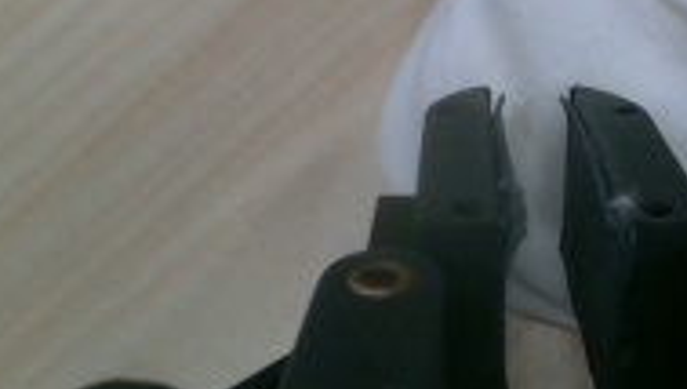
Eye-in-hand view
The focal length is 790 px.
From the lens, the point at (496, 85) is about 4.2 in away.
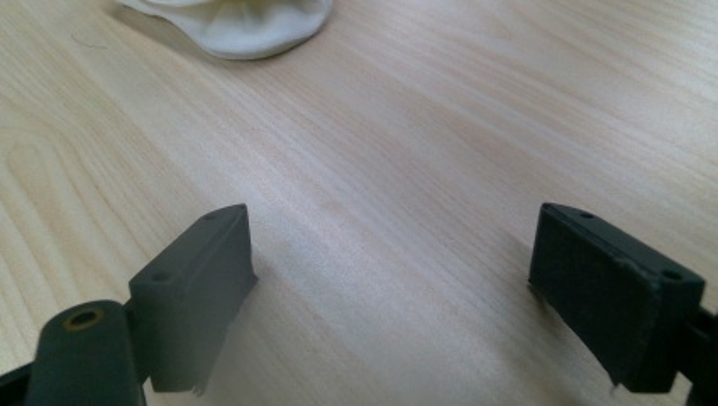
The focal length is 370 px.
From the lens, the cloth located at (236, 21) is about 5.6 in away.
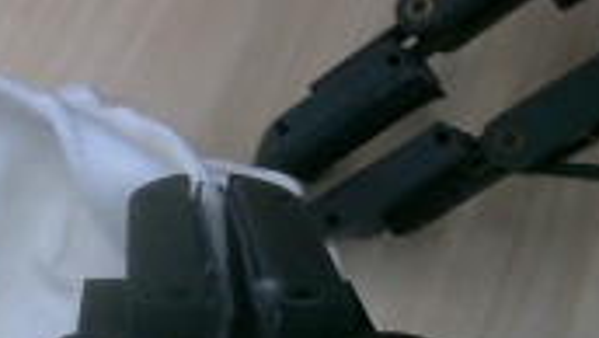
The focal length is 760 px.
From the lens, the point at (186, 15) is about 7.9 in away.
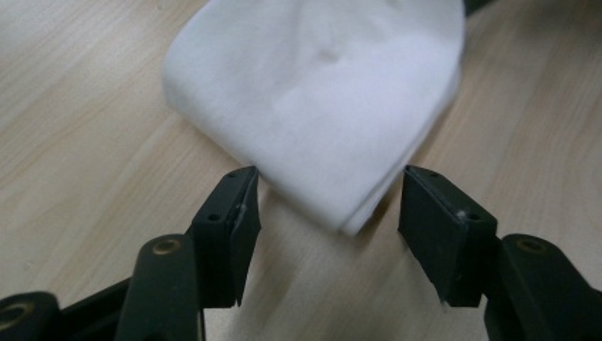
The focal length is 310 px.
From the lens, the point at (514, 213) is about 4.3 in away.
